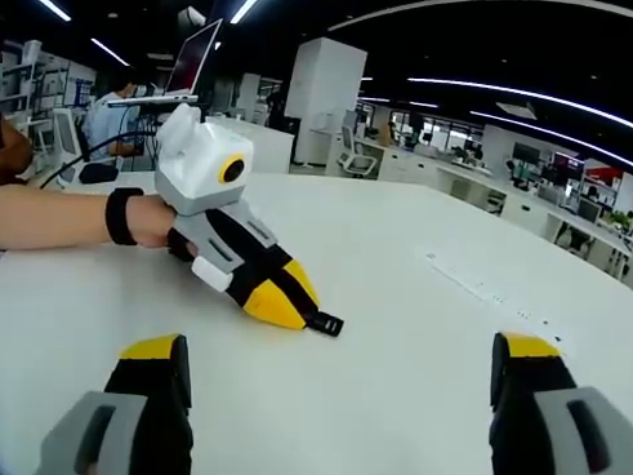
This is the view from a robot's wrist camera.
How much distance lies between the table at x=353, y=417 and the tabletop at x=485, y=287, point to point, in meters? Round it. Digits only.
0.3
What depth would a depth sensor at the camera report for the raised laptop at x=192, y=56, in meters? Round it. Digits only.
0.6
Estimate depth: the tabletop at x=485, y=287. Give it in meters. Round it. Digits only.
0.3
